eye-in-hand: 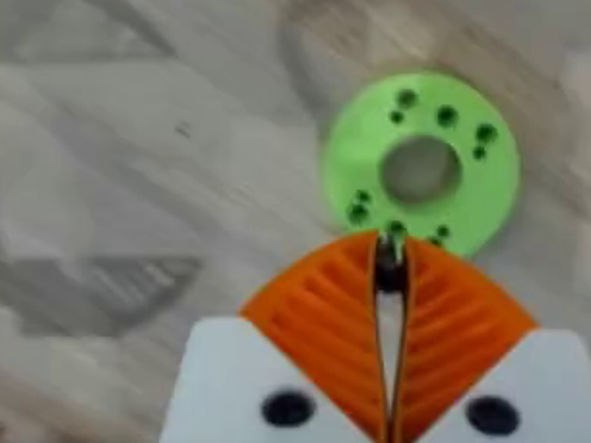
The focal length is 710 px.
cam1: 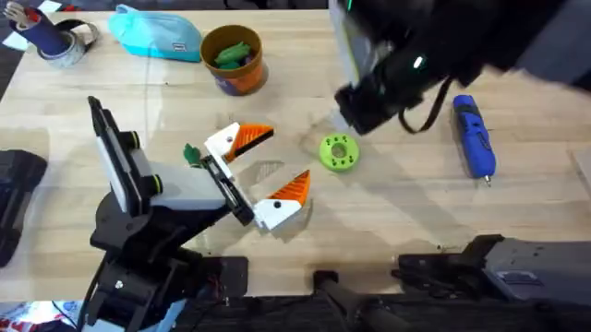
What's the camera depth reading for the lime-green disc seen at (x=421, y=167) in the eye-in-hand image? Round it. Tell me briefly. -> Looks like 13 in.
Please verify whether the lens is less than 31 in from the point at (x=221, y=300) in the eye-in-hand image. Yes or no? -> Yes.
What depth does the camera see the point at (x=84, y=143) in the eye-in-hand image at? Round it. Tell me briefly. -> Estimated at 14 in.
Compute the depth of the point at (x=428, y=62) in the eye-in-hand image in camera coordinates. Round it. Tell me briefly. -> Somewhere near 13 in.
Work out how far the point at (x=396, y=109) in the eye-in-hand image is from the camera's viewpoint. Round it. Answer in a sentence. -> The depth is 12 in.
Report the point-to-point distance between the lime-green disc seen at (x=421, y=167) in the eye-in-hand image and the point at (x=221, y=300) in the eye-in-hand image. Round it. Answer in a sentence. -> It's about 5 in.
